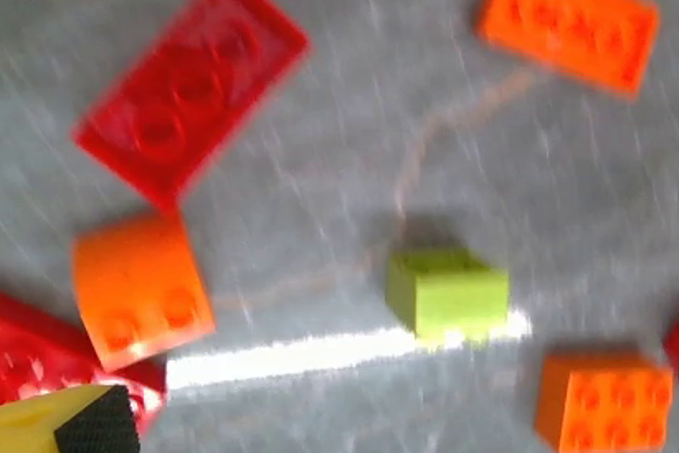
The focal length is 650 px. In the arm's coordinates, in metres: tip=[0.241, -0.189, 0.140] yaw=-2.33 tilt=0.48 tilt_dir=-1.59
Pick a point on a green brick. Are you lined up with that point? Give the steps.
Green brick: pixel (448, 290)
Where the gripper would land: (273, 236)
Gap right in the picture ≈ 0.048 m
Gap up in the picture ≈ -0.015 m
Picture right, in the arm's axes = (cos(yaw), sin(yaw)) = (cos(-2.33), sin(-2.33)) = (-0.688, -0.725)
Picture up, in the arm's axes = (-sin(yaw), cos(yaw)) = (0.725, -0.688)
Move = gap right · picture right + gap up · picture up = 0.048 · (-0.688, -0.725) + (-0.015) · (0.725, -0.688) = (-0.044, -0.024) m
Goal = tip + move = (0.241, -0.189) + (-0.044, -0.024) = (0.197, -0.213) m
Distance to move = √((-0.044)² + (-0.024)²) = 0.050 m
Lined up (within 0.02 m)? 0.050 ≥ 0.02, so no
